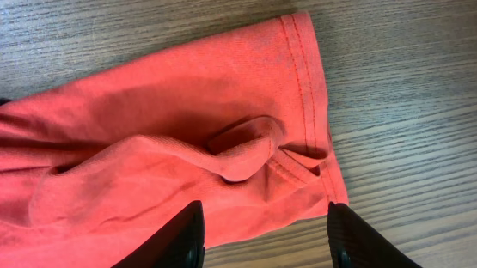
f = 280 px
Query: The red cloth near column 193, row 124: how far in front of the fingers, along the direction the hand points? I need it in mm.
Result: 83 mm
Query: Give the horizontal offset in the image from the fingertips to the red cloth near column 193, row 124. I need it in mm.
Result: Left 50 mm
